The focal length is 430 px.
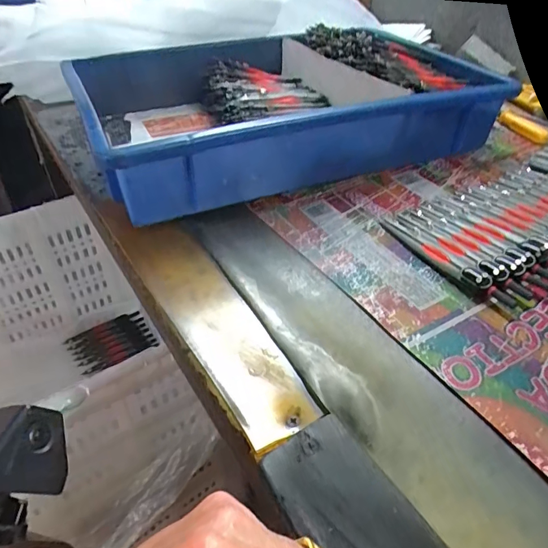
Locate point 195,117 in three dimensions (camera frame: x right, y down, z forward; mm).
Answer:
(-100, -198, 550)

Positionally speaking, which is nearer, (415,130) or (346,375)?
(346,375)

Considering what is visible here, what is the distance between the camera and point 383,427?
0.234m

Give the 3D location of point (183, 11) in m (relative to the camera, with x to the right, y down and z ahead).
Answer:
(-0.122, -0.352, 0.583)

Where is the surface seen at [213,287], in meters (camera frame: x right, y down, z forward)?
(-0.045, 0.010, 0.327)

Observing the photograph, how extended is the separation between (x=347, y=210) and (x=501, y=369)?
191 millimetres

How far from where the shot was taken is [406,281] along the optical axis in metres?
0.324

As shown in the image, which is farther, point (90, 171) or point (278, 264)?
point (90, 171)

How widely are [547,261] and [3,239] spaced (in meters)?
0.637

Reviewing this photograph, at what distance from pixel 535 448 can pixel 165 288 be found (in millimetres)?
247

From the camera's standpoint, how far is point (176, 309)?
304mm

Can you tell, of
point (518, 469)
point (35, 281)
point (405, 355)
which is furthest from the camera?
point (35, 281)

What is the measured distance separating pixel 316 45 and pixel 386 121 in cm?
22.7

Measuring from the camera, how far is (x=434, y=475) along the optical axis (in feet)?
0.710

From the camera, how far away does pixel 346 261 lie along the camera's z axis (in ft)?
1.128

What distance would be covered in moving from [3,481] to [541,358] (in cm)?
28.7

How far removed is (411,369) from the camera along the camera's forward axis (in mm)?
266

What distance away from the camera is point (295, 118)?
35.2cm

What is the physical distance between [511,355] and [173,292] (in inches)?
9.03

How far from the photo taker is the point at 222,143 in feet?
1.110

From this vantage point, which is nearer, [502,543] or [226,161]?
[502,543]

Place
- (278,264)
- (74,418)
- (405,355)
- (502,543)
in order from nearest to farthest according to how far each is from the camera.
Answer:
1. (502,543)
2. (405,355)
3. (278,264)
4. (74,418)

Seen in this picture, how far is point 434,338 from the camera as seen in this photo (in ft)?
0.927
